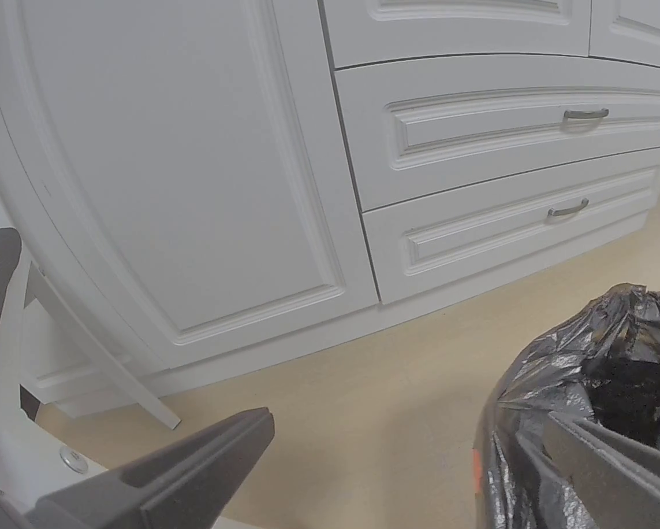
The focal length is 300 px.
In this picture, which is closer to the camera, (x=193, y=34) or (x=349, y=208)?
(x=193, y=34)

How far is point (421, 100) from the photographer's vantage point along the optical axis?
325mm

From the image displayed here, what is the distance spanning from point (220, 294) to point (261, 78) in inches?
11.71

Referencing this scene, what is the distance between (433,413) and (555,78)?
544mm

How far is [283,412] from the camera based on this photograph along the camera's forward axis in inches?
19.36

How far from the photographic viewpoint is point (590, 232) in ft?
1.69

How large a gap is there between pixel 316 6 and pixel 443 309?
20.99 inches

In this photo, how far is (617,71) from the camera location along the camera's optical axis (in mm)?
293

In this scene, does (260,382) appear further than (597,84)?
Yes

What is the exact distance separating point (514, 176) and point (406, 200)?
18.7 cm

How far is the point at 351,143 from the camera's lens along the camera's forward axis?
0.35m

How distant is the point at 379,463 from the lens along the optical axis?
379 millimetres

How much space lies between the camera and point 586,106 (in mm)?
333

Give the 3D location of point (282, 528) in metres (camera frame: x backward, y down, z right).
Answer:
(-0.340, 0.362, -0.088)

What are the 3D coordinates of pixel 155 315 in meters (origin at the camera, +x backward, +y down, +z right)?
(-0.451, 0.076, -0.277)

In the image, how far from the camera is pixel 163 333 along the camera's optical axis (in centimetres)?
47.4

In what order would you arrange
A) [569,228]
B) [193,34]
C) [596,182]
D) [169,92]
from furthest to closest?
[569,228], [596,182], [169,92], [193,34]

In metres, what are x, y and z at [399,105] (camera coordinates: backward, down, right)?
(-0.327, -0.192, 0.076)

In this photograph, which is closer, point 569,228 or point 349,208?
point 349,208

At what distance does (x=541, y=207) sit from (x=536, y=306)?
0.20 m

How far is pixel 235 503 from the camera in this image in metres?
0.38

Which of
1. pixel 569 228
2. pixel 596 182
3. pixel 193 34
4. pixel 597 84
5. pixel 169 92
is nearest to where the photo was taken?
pixel 193 34

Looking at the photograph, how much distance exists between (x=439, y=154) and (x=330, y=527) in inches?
20.85
